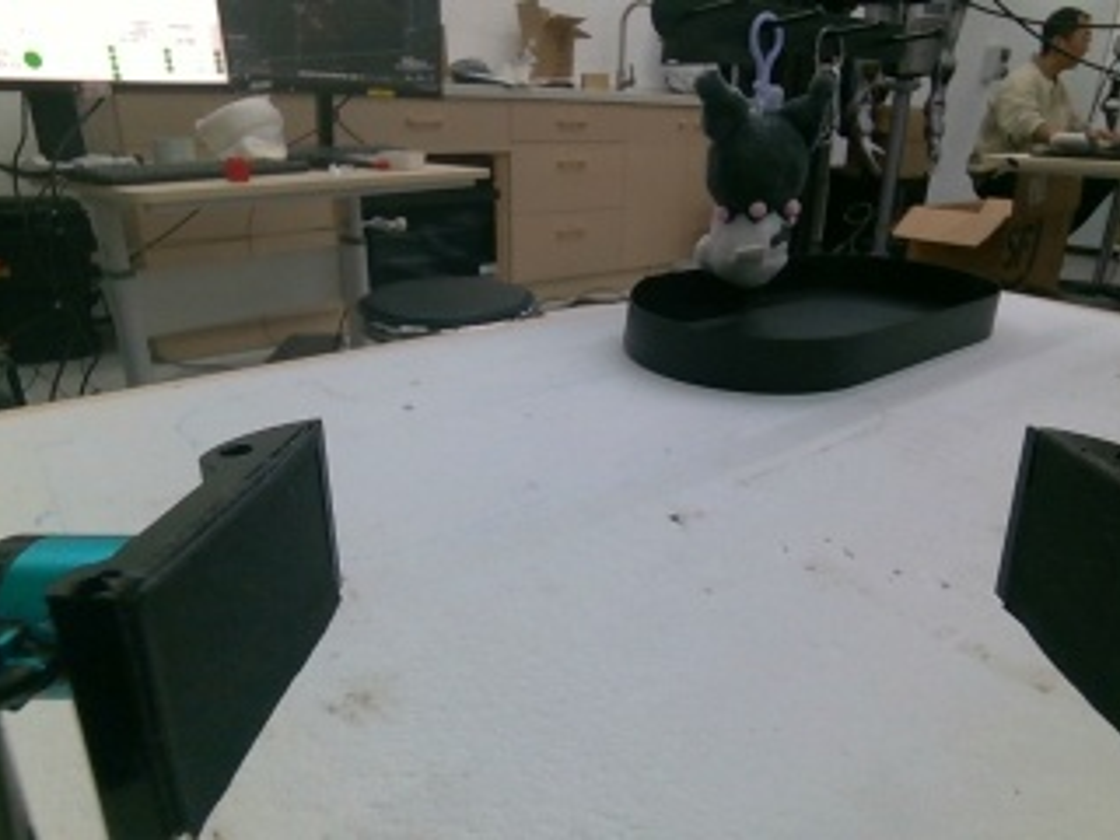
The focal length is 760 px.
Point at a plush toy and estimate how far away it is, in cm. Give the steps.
Location: (764, 141)
Endpoints: (760, 285), (765, 114)
Apparent size = √((765 − 760)² + (285 − 114)²) = 171 px
Actual size ≈ 10.8 cm
Distance from the camera = focal length × actual size ÷ apparent size = 760 × 10.8 ÷ 171 = 48.0 cm
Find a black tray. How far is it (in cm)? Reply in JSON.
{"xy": [831, 299], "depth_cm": 58.8}
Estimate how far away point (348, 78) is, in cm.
175.9
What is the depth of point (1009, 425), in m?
0.36
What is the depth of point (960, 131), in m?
3.15
